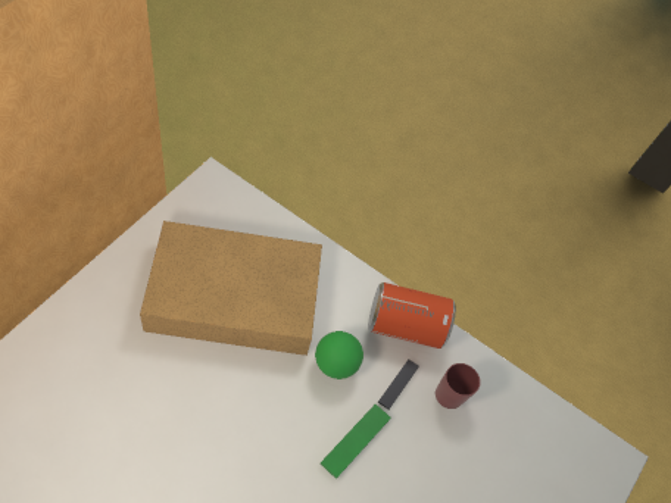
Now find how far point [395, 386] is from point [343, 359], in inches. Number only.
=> 3.9
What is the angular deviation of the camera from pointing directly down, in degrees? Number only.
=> 35
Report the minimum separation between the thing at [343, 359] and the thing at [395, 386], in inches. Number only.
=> 2.0
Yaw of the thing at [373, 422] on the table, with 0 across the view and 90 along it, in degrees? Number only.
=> 49
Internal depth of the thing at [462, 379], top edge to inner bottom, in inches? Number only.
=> 2.0
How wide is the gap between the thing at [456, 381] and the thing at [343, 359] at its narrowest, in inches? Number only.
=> 4.4
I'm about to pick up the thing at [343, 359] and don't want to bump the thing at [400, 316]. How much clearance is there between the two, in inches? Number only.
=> 1.2
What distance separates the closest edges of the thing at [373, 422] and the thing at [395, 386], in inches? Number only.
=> 0.3
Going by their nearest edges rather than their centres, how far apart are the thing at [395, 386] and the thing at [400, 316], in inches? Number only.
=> 1.0
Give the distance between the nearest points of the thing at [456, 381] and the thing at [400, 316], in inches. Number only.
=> 1.5
